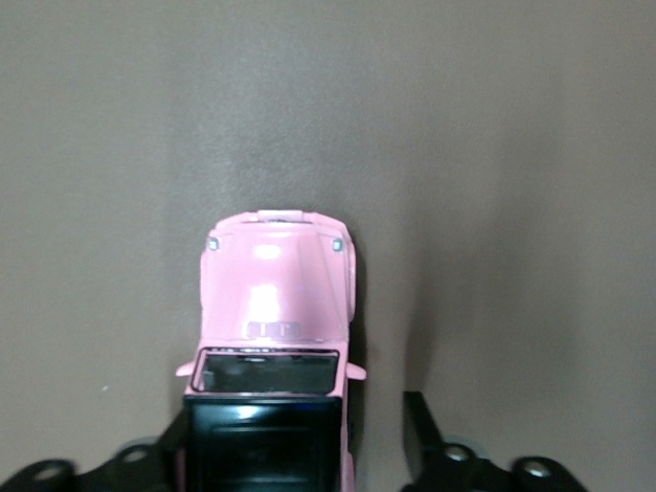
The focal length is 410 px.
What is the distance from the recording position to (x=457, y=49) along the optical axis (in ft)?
0.496

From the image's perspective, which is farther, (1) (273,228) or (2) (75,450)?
(2) (75,450)

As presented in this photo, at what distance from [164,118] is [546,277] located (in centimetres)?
15.8

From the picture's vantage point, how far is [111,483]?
0.103 meters

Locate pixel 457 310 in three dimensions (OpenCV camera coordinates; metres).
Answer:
(0.050, 0.025, 0.156)

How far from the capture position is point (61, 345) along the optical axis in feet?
0.527

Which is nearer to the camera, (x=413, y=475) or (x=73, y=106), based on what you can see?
(x=413, y=475)

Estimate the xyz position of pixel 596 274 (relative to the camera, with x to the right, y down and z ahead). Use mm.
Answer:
(103, 11, 153)

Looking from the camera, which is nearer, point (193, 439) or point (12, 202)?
point (193, 439)

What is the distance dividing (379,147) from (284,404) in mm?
97

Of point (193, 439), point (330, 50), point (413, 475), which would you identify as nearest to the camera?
point (413, 475)

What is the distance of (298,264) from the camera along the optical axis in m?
0.130

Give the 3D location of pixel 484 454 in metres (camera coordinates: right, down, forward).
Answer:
(0.062, 0.082, 0.157)

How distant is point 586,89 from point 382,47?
0.256ft

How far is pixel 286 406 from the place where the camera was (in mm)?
114

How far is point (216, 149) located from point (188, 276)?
0.165 feet

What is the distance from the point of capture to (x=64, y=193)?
15.8 cm

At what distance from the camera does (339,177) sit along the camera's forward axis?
155 millimetres

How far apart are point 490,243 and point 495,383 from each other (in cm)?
5.5

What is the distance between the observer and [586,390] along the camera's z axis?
15.5 centimetres

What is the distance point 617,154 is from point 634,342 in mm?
73

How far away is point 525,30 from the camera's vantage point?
0.150m

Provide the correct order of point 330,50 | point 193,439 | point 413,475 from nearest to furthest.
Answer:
point 413,475
point 193,439
point 330,50
